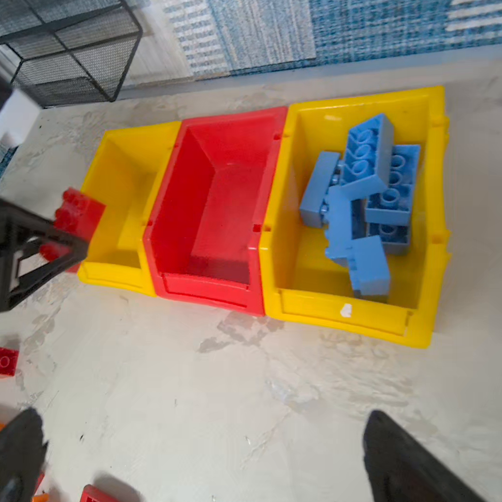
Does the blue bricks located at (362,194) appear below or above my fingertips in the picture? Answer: above
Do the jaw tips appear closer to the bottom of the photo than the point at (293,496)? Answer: no
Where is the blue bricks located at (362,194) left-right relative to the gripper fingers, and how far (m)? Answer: right: 0.130
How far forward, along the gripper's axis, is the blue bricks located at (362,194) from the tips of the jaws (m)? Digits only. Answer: 0.198
